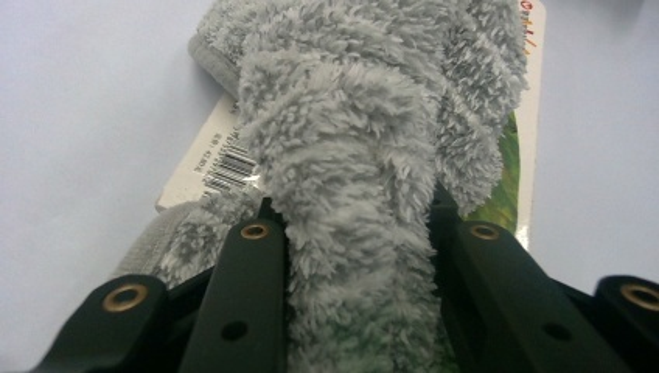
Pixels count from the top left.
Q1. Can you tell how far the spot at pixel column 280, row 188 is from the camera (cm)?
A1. I'd say 8.0 cm.

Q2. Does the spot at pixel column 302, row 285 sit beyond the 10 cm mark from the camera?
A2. No

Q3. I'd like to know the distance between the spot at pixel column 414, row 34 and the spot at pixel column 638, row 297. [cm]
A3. 7.2 cm

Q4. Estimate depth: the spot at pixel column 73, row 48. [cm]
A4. Roughly 14.9 cm from the viewpoint.

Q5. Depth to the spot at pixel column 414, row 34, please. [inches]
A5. The camera is 3.3 in from the spot at pixel column 414, row 34.

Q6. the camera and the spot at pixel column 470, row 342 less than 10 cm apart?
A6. Yes

